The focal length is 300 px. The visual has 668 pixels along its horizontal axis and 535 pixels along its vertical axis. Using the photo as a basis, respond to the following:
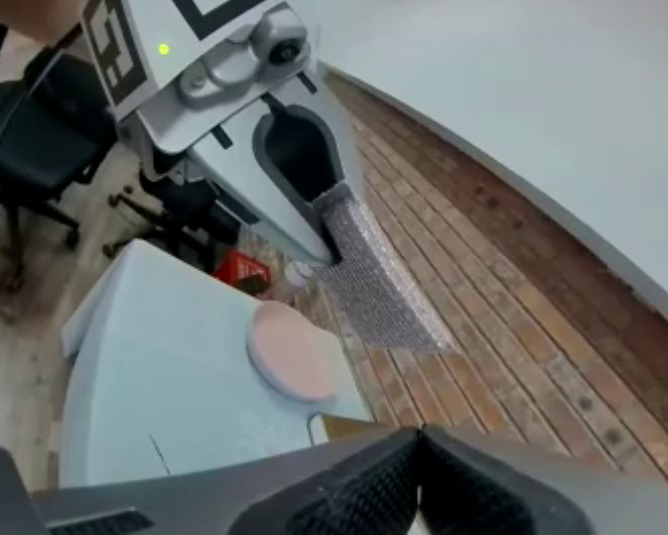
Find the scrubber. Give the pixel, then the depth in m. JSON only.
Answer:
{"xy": [374, 273], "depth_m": 0.176}

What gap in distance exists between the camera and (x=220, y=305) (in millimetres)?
661

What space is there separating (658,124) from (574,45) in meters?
0.441

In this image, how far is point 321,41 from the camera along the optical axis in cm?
216.0

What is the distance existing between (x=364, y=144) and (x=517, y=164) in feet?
2.962

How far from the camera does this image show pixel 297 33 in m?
0.144

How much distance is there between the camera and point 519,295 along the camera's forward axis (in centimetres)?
62.9

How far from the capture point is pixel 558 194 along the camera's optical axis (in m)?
0.519

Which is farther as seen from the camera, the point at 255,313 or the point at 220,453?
the point at 255,313

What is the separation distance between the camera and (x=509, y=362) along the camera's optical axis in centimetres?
58.0

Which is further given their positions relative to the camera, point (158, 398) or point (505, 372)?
point (505, 372)

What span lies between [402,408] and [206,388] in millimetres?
454

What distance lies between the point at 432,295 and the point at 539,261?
29.8 centimetres

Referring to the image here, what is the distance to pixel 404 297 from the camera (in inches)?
6.72

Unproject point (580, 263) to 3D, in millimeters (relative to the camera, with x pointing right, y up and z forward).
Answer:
(559, 11, 554)

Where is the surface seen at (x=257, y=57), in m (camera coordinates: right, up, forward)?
(-0.047, 0.113, 0.153)

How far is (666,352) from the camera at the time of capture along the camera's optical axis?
35.3 centimetres

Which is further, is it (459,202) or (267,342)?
(459,202)
